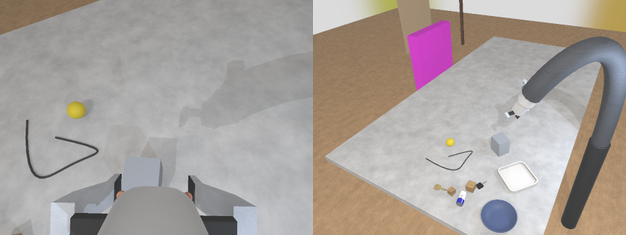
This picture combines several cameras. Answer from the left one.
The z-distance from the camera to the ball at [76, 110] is 14.4 inches.
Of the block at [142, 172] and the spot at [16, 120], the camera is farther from the spot at [16, 120].
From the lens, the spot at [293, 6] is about 20.5 inches away.
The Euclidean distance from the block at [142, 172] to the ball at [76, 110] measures 8.4 inches.
